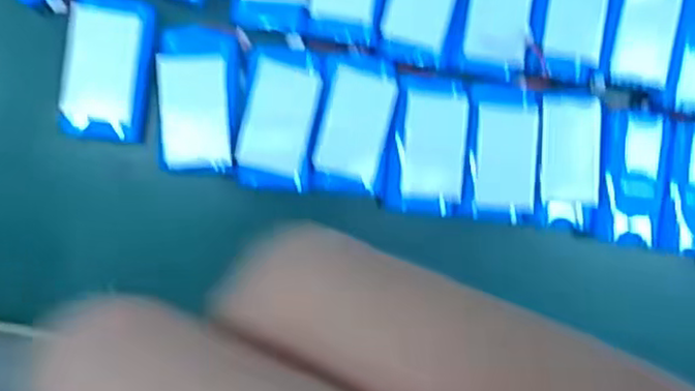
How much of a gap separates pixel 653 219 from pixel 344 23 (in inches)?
7.61

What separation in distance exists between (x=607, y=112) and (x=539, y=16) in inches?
2.41

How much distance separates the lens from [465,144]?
0.354 metres

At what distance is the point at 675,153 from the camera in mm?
375

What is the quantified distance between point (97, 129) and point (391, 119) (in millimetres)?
142

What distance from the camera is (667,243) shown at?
383 mm

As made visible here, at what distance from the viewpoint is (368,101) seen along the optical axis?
0.349 meters

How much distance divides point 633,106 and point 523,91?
0.061 m

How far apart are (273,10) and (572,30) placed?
15.2cm

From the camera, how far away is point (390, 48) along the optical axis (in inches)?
13.82

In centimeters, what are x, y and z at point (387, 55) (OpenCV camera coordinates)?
(2.0, -6.9, 35.2)

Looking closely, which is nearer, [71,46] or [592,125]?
[71,46]

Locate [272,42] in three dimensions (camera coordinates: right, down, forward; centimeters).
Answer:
(-3.7, -7.6, 35.6)

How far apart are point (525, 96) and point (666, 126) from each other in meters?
0.078

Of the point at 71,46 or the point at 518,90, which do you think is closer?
the point at 71,46

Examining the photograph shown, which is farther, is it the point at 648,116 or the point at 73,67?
the point at 648,116

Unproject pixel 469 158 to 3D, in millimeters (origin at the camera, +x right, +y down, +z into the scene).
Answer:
(61, -18, 357)

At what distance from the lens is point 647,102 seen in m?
0.370

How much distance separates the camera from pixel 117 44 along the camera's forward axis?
336mm

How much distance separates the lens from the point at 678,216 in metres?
0.383

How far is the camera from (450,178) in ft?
1.177
